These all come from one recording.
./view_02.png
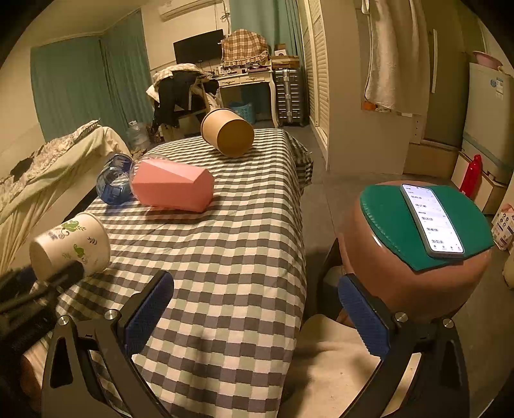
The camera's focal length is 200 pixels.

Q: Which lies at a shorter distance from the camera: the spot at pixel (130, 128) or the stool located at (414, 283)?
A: the stool located at (414, 283)
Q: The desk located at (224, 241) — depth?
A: 18.9 cm
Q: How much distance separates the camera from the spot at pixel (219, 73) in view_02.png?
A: 194.6 cm
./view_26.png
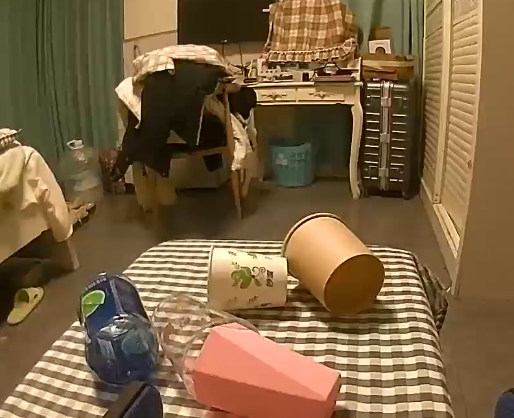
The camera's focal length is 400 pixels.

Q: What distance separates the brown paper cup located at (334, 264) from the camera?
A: 37.5 cm
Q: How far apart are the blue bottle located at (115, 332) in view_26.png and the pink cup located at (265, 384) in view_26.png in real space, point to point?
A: 13.9 cm
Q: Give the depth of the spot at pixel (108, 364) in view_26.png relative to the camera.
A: 30.6 cm
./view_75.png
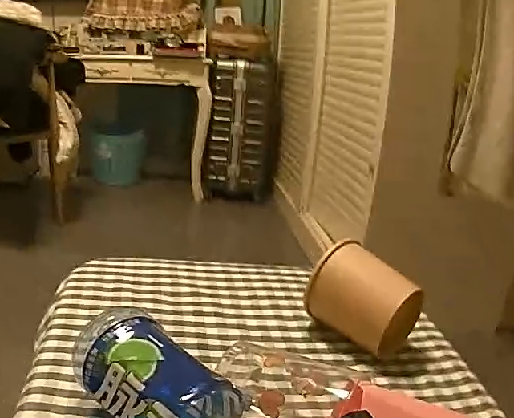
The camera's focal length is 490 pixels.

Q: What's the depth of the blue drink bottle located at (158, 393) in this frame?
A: 26.2 cm
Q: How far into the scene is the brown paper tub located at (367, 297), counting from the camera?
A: 42.6 cm
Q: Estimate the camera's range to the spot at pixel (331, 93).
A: 190.9 cm
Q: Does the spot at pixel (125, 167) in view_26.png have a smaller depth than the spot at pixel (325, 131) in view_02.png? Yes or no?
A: no
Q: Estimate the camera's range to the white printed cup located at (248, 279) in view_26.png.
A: 40.1 cm
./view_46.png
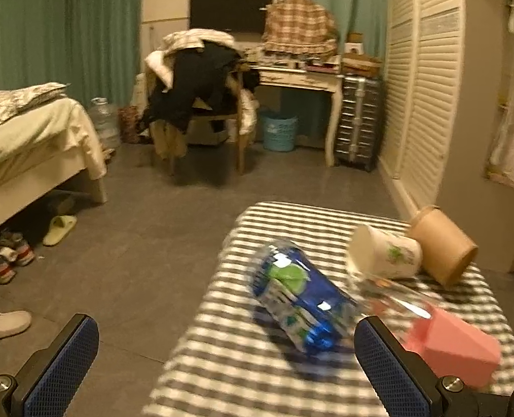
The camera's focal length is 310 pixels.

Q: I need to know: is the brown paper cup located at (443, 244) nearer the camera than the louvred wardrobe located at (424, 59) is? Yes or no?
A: yes
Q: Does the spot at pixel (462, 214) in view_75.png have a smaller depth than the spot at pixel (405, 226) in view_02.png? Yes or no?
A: no
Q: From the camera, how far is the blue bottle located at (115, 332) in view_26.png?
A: 30.7 cm
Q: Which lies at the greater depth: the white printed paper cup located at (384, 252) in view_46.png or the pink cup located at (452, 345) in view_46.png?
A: the white printed paper cup
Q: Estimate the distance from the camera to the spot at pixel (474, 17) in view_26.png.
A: 125.4 cm
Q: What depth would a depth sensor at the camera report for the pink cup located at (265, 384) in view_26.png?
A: 24.8 cm
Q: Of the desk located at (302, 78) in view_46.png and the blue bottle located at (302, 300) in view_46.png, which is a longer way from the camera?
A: the desk
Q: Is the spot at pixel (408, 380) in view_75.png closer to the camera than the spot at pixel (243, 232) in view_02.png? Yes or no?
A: no
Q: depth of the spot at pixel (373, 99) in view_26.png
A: 221.3 cm
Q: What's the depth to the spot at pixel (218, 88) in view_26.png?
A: 188.2 cm
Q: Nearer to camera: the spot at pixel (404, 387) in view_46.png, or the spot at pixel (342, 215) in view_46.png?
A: the spot at pixel (404, 387) in view_46.png
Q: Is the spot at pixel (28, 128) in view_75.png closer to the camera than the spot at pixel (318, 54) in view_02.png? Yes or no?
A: no
